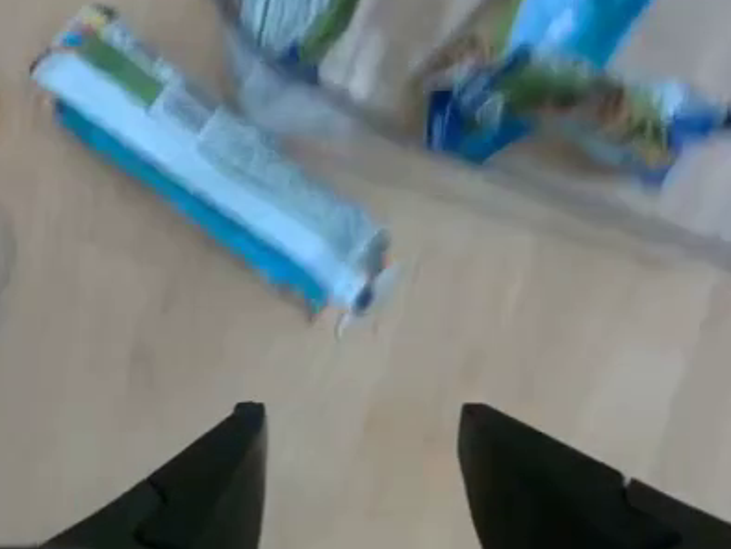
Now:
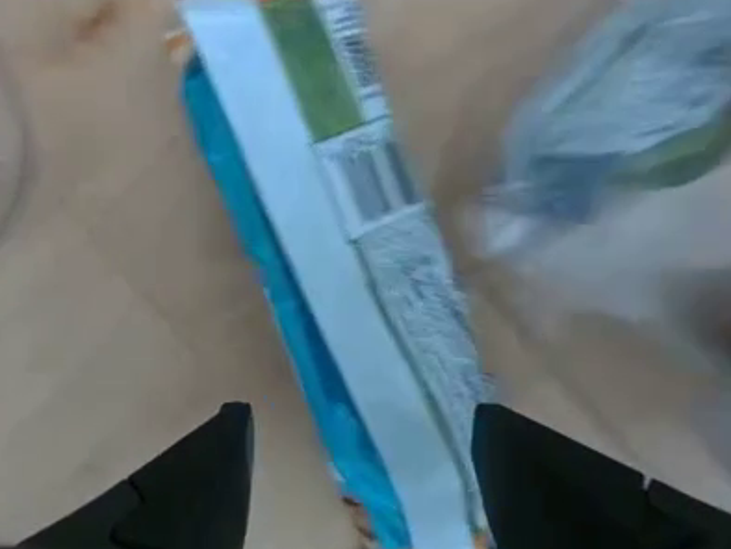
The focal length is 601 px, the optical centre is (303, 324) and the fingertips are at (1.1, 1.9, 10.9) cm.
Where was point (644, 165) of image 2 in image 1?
[311, 41]
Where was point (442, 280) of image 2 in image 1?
[258, 140]
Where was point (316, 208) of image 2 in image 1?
[171, 143]
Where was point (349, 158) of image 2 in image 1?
[169, 106]
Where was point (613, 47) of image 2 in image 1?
out of view
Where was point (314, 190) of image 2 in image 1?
[163, 134]
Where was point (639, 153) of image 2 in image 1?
[305, 34]
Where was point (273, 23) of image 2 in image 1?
[90, 59]
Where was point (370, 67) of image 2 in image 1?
[151, 51]
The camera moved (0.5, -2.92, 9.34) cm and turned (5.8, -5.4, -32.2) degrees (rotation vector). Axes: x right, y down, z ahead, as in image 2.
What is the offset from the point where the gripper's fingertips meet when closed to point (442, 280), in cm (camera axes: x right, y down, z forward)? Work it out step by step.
Same point in image 1: (258, 140)
Lens distortion: small
With the camera's turn undone = (258, 140) rotated by (-5.8, 5.4, 32.2) degrees = (399, 221)
Shift in y = 221 − 280 = -59 px
Pixels from centre = 221 − 324 = -103 px
Depth = (focal length × move down − pixels from centre × move ahead) ÷ shift = (601 × (-2.92) − (-103) × 9.34) ÷ (-59) = (-1754.92 − (-962.02)) ÷ (-59) = -792.9 ÷ (-59) = 13.4 cm
Right of the camera = (x − centre x) × depth ÷ focal length = (442 − 303) × 13.4 ÷ 601 = 3.1 cm
Down from the camera = (y − centre y) × depth ÷ focal length = (280 − 324) × 13.4 ÷ 601 = -1.0 cm
From the fingertips = (right, down, depth) − fingertips = (3.1, -1.0, 13.4) − (1.1, 1.9, 10.9) = (2.0, -2.9, 2.5) cm
If I closed now, would that point be between the fingertips? no
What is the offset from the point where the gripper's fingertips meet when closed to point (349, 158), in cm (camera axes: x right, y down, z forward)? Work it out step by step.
Same point in image 1: (169, 106)
Lens distortion: small
With the camera's turn undone = (169, 106) rotated by (-5.8, 5.4, 32.2) degrees = (342, 150)
Shift in y = 150 − 158 = -8 px, too small to triangulate
Depth ≈ 12.1 cm
Right of the camera = (x − centre x) × depth ÷ focal length = (349 − 303) × 12.1 ÷ 601 = 0.9 cm
Down from the camera = (y − centre y) × depth ÷ focal length = (158 − 324) × 12.1 ÷ 601 = -3.3 cm
From the fingertips = (right, down, depth) − fingertips = (0.9, -3.3, 12.1) − (1.1, 1.9, 10.9) = (-0.2, -5.2, 1.2) cm
If I closed now, would that point be between the fingertips? no
